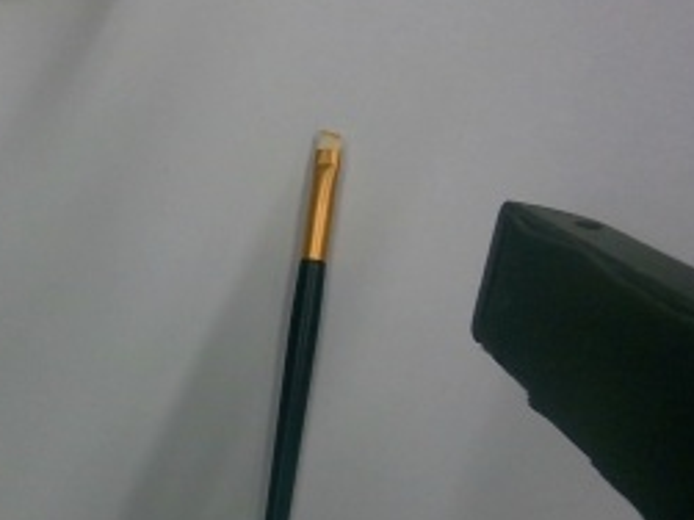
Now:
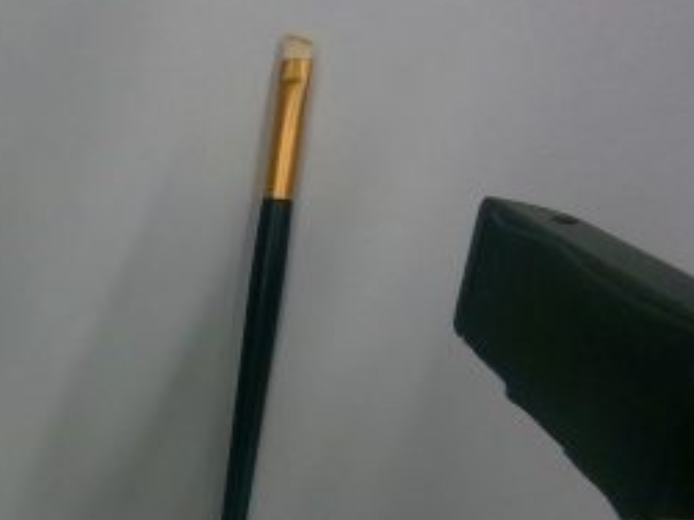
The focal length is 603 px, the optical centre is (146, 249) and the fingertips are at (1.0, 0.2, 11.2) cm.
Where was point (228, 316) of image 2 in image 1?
[268, 359]
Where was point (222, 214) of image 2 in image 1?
[265, 272]
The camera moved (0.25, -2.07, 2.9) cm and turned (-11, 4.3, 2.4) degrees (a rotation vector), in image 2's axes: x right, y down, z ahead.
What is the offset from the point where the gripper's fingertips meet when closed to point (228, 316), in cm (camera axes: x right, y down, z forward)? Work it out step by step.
Match in image 1: (268, 359)
Lens distortion: small
Without the rotation = (268, 359) rotated by (11, -4.3, -2.4) degrees = (222, 237)
Parallax in y = 237 - 316 = -79 px
Pixels from centre = 237 - 249 = -12 px
Depth = (focal length · move down - pixels from centre · move ahead) / parallax = (603 · (-2.07) - (-12) · 2.9) / (-79) = (-1248.21 - (-34.8)) / (-79) = -1213.41 / (-79) = 15.4 cm
Right of the camera = (x - centre x) · depth / focal length = (228 - 146) · 15.4 / 603 = 2.1 cm
Down from the camera = (y - centre y) · depth / focal length = (316 - 249) · 15.4 / 603 = 1.7 cm
Offset = (right, down, depth) - fingertips = (2.1, 1.7, 15.4) - (1.0, 0.2, 11.2) = (1.1, 1.5, 4.2) cm
Would the fingertips close on that exact spot? no
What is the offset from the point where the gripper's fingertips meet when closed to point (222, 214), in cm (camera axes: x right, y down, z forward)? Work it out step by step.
Match in image 1: (265, 272)
Lens distortion: small
Without the rotation = (265, 272) rotated by (11, -4.3, -2.4) degrees = (218, 152)
Parallax in y = 152 - 214 = -62 px
Pixels from centre = 152 - 249 = -97 px
Depth = (focal length · move down - pixels from centre · move ahead) / parallax = (603 · (-2.07) - (-97) · 2.9) / (-62) = (-1248.21 - (-281.3)) / (-62) = -966.91 / (-62) = 15.6 cm
Right of the camera = (x - centre x) · depth / focal length = (222 - 146) · 15.6 / 603 = 2.0 cm
Down from the camera = (y - centre y) · depth / focal length = (214 - 249) · 15.6 / 603 = -0.9 cm
Offset = (right, down, depth) - fingertips = (2.0, -0.9, 15.6) - (1.0, 0.2, 11.2) = (1.0, -1.1, 4.4) cm
Would the fingertips close on that exact spot? no
